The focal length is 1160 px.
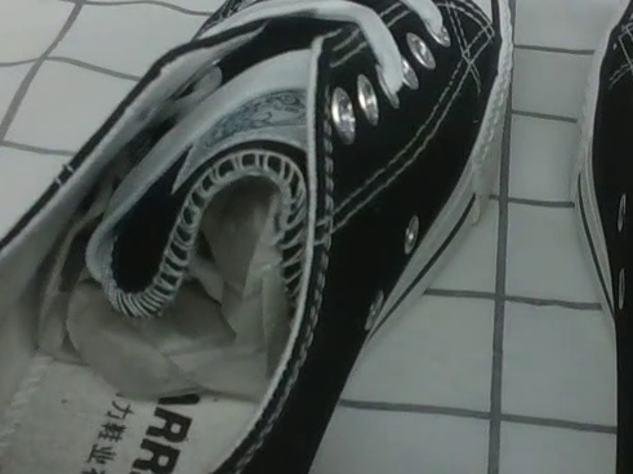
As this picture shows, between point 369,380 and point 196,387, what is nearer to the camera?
point 196,387

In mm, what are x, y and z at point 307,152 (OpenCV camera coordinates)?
(-2, -15, 205)

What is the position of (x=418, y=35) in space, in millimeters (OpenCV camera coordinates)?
(24, -48, 277)

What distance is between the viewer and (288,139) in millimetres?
208

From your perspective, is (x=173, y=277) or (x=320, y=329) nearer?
(x=320, y=329)

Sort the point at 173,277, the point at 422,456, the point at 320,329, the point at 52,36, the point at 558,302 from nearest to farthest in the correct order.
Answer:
1. the point at 320,329
2. the point at 173,277
3. the point at 422,456
4. the point at 558,302
5. the point at 52,36

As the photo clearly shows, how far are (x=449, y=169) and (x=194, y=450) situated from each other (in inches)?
3.59

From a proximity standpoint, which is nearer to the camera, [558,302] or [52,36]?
[558,302]

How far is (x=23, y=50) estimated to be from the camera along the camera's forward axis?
1.220ft

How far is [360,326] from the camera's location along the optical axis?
0.747ft

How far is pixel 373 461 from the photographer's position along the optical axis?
10.19 inches

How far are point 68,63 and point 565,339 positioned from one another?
0.18m

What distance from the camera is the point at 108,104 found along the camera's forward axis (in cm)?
35.2

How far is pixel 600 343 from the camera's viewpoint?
0.940ft

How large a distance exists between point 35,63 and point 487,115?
0.483 feet

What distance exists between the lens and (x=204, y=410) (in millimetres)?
242

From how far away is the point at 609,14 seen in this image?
0.40 meters

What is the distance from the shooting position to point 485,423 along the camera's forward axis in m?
0.27

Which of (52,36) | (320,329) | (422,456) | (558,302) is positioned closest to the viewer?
(320,329)

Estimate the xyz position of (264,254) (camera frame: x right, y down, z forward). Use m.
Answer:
(-0.009, 0.003, 0.208)

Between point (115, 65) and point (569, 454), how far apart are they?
19.1 centimetres

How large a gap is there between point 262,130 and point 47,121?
0.492ft

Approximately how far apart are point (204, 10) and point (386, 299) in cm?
17.0
